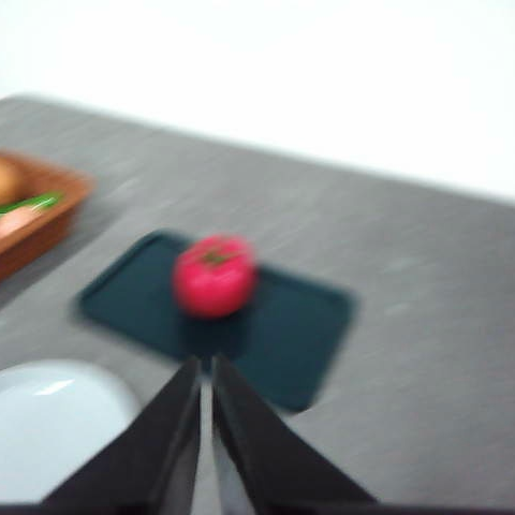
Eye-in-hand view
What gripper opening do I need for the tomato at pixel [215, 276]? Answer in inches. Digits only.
3
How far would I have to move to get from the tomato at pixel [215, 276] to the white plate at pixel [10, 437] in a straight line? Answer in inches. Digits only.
9
